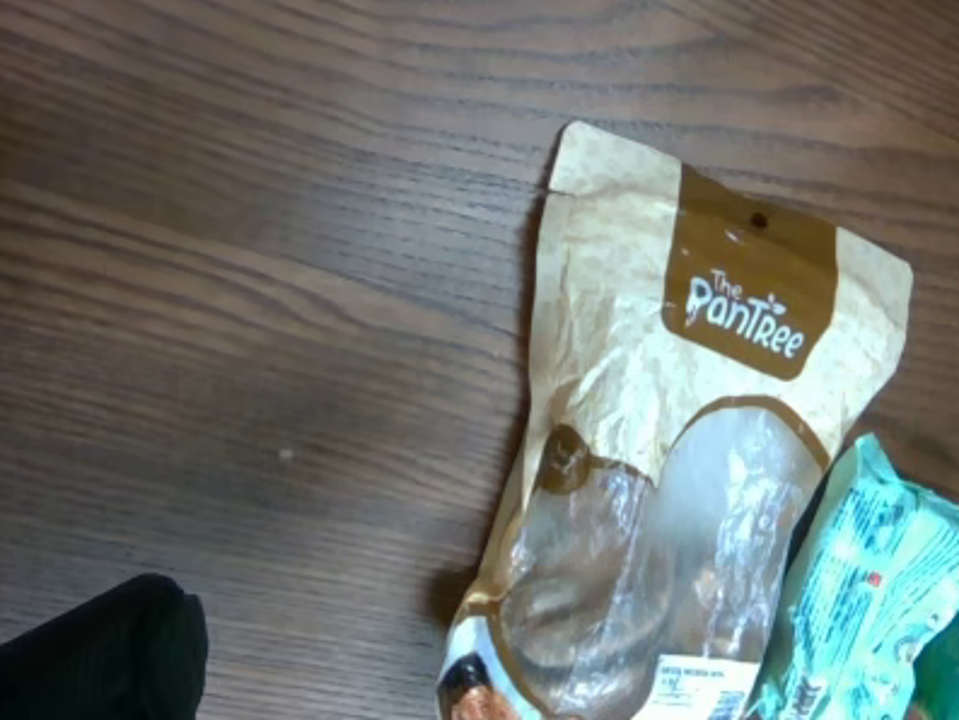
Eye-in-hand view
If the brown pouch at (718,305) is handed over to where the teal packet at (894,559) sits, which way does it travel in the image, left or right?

Right.

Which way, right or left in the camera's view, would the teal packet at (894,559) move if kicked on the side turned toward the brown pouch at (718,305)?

Right.

